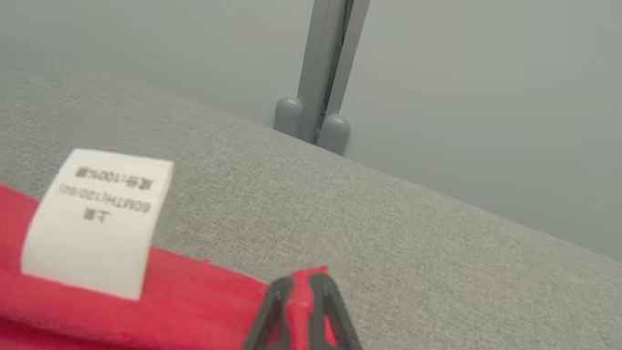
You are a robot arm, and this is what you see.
Checking: how far is the surface at [546, 42] from my camera right now, in cm?

50.5 cm

Distance of the surface at [420, 143] from the lens, in cm?

60.1 cm

From the camera's viewpoint, is the surface at [415, 234] closer in than the surface at [319, 0]?

yes

